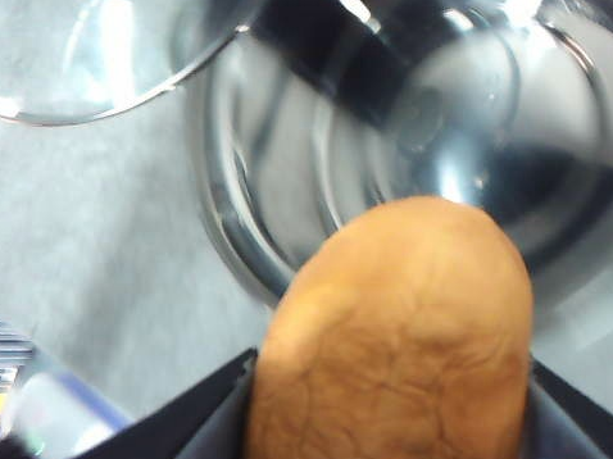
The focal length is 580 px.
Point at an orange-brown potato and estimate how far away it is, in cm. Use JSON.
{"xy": [387, 403], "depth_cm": 9.0}
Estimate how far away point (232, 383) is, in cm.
10.7
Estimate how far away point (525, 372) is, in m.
0.11
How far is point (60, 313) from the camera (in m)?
0.51
